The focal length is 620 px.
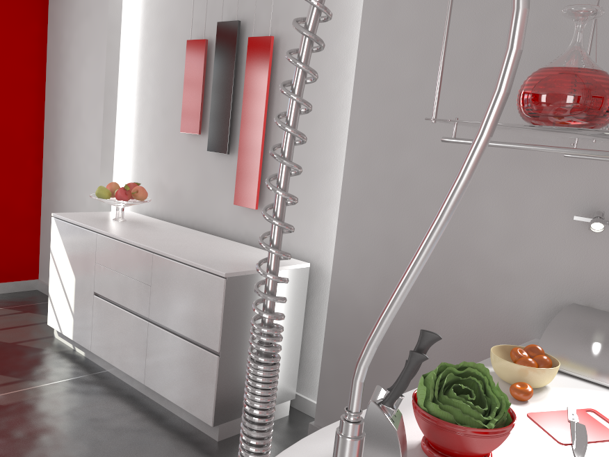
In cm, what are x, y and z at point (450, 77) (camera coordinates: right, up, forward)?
(61, 63, 262)

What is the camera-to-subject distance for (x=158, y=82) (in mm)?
4384

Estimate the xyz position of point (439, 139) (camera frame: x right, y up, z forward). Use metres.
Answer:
(0.58, 0.38, 2.66)

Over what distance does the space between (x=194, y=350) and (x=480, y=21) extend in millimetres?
2018

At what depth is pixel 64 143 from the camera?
4925 mm

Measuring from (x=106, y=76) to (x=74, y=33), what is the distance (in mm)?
581

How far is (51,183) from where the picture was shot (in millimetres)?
5102

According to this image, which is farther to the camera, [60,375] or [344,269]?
[60,375]

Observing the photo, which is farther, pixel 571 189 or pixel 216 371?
pixel 216 371

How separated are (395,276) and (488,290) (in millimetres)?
453

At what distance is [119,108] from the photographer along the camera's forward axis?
4735 mm

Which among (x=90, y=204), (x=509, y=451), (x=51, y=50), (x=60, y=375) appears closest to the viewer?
(x=509, y=451)

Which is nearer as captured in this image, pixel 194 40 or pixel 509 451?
pixel 509 451

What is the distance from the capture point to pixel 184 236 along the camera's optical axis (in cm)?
378

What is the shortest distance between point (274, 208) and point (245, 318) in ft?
8.32

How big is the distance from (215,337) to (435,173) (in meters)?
1.30

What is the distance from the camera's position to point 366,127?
2921mm

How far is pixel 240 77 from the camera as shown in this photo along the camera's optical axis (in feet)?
12.5

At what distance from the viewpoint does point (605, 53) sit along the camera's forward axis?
2215 millimetres

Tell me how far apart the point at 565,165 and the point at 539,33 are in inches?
20.0

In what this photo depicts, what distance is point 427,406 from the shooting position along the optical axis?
1359mm

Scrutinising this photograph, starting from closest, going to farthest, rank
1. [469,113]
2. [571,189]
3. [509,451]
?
[509,451], [571,189], [469,113]

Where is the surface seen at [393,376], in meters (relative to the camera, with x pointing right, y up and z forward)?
(0.41, -0.69, 2.87)
